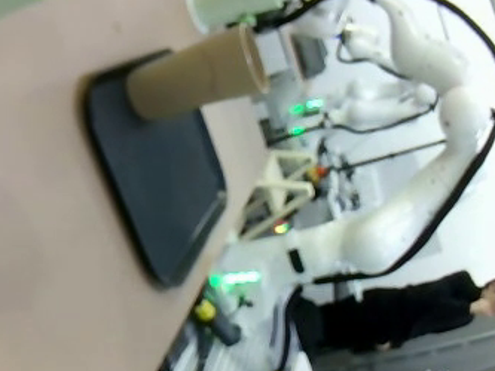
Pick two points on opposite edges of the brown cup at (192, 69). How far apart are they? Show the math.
True span ≈ 7.0 cm
Opposite edges: (185, 47), (203, 104)
Span in pixels = √((203 - 185)² + (104 - 47)²) = 60 px
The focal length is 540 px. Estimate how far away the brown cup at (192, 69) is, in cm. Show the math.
Depth = focal length · true span / span in pixels = 540 · 7.0 / 60 = 63.0 cm
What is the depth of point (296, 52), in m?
2.285
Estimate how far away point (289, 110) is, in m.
2.626
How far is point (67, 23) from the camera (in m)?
0.551
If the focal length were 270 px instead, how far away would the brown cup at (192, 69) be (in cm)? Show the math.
Depth = focal length · true span / span in pixels = 270 · 7.0 / 60 = 31.5 cm
